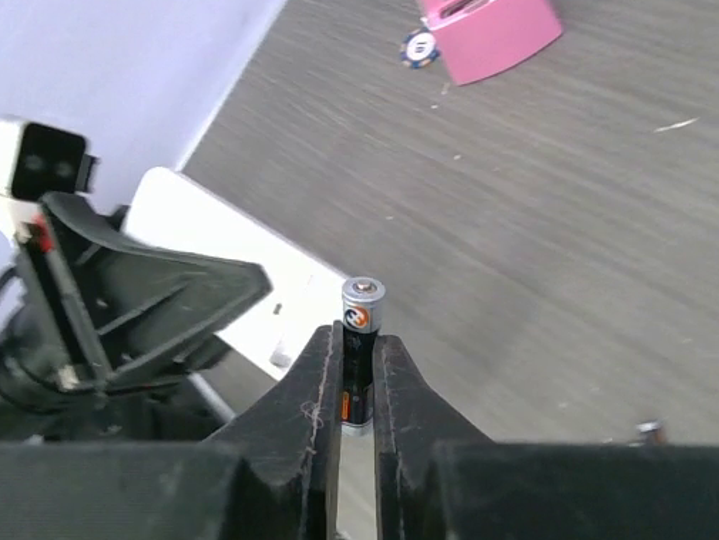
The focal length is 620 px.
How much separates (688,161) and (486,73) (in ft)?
0.57

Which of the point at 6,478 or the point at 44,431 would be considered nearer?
the point at 6,478

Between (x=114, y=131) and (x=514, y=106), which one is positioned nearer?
(x=514, y=106)

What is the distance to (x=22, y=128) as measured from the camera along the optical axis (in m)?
0.31

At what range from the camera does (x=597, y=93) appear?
0.45m

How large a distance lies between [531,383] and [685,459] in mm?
398

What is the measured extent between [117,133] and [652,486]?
0.73 m

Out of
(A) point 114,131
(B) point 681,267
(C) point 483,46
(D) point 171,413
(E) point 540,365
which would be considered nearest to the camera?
(B) point 681,267

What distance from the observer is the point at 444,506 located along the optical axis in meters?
0.04

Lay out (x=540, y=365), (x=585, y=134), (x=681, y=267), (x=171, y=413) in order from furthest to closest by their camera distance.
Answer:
(x=171, y=413) → (x=585, y=134) → (x=540, y=365) → (x=681, y=267)

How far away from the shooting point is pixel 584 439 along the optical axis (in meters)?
0.39

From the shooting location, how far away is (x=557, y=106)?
1.514 ft

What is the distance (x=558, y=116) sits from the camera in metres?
0.46

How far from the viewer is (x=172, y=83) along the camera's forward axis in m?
0.70

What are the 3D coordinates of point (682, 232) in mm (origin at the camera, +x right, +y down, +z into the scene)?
(208, -24, 390)

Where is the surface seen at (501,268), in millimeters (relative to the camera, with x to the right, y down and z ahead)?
(104, -1, 448)

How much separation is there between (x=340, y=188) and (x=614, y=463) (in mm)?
523

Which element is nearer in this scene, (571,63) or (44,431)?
(44,431)

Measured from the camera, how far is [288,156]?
0.59 meters

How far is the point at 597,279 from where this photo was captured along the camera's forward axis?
410mm

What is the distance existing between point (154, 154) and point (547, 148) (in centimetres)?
47.2

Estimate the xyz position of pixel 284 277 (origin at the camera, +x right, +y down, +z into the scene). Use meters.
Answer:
(-0.032, 0.003, 0.264)

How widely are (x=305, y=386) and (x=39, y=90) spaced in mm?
630
